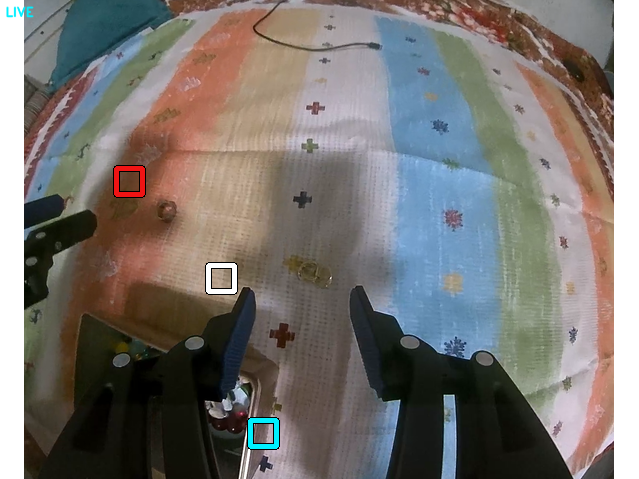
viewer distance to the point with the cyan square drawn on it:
149 mm.
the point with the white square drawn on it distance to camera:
197 mm.
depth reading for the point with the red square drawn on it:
225 mm.
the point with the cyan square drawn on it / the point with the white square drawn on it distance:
129 mm.
